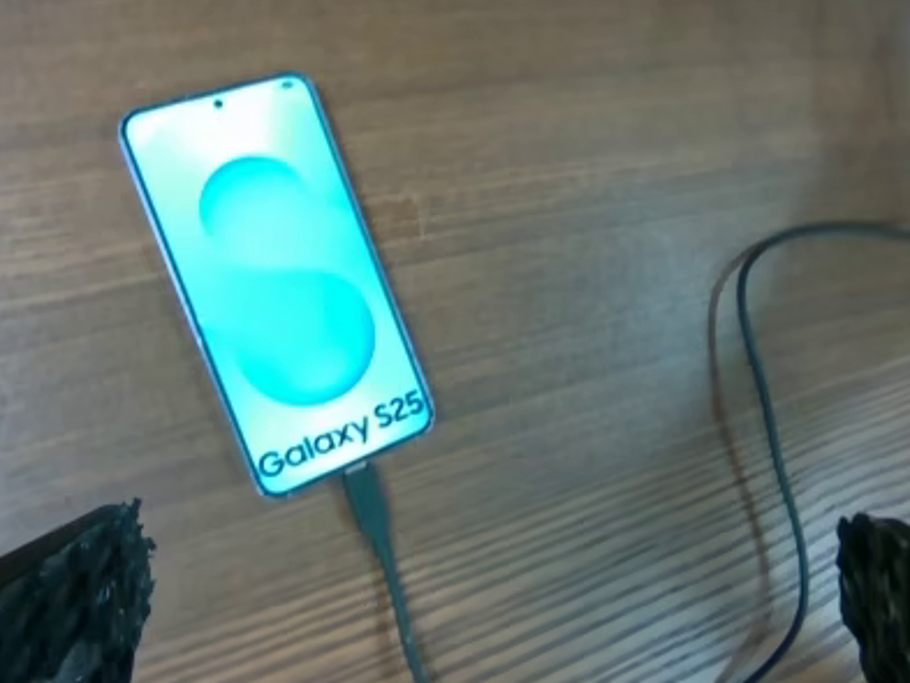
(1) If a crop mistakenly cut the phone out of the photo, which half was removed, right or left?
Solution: Left
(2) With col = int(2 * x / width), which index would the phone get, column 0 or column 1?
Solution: Column 0
